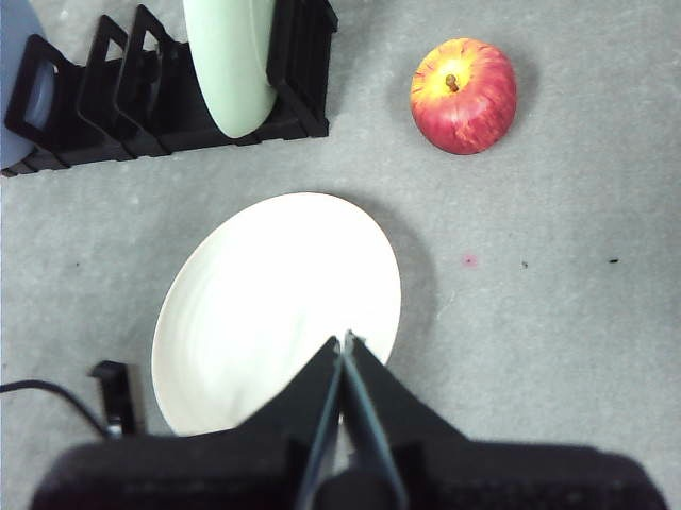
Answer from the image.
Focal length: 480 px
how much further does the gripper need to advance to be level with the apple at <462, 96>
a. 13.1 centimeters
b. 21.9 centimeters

b

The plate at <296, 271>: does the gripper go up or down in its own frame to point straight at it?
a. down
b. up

a

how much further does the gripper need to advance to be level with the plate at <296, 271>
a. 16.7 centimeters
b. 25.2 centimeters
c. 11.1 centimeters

b

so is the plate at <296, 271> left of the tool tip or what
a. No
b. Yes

b

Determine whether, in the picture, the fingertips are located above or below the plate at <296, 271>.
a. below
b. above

a

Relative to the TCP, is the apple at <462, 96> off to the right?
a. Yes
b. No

a

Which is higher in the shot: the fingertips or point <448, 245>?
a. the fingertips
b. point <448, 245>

b

